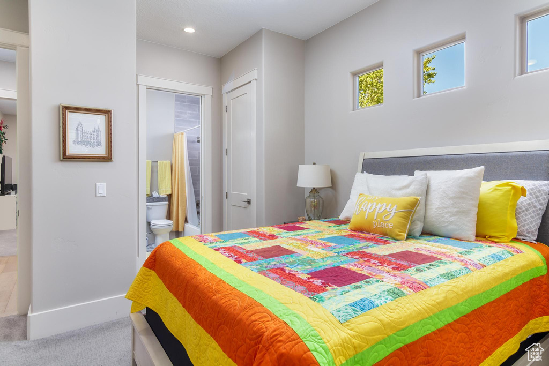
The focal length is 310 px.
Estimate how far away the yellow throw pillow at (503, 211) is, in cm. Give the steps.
Opposite edges: (501, 180), (501, 242)
Physical size: about 37.2 cm
Size in pixels = 242 - 180 = 62 px
Distance = focal length * physical size / size in pixels = 310 * 37.2 / 62 = 186.0 cm
